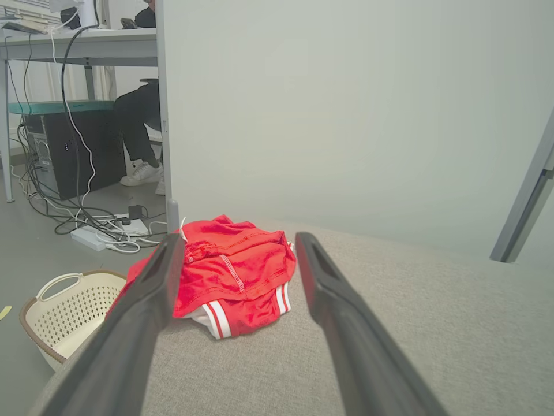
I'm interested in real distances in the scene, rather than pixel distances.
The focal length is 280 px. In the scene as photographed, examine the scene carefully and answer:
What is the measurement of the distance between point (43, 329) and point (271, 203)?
70.6cm

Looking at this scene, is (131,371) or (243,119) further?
(243,119)

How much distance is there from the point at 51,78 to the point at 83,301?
7.588 feet

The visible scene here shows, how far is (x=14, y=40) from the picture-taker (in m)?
1.05

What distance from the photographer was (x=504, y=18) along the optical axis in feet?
2.07

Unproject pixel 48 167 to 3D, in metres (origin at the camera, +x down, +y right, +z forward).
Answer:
(-0.231, -1.282, 1.451)

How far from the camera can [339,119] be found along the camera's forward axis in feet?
2.56

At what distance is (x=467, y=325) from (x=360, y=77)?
607 mm

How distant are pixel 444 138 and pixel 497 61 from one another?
0.603ft

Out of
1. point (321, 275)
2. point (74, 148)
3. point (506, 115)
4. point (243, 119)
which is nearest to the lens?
point (321, 275)

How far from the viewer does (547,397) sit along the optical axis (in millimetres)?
257

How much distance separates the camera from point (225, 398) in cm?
23.4

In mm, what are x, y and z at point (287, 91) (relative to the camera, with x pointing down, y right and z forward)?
(-316, 26, 787)

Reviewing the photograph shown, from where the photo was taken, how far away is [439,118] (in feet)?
2.38

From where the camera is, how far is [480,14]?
63.7cm

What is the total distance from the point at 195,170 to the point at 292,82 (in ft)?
1.35

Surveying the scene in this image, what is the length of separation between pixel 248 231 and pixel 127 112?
177.2 centimetres

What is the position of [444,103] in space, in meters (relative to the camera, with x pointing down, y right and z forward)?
(-0.244, 0.390, 0.711)

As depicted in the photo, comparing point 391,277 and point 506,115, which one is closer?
point 391,277

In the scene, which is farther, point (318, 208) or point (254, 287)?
point (318, 208)

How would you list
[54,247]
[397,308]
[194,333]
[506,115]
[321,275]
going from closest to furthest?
[321,275] < [194,333] < [397,308] < [506,115] < [54,247]

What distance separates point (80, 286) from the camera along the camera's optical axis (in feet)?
2.31

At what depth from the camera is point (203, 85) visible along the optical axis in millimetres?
836
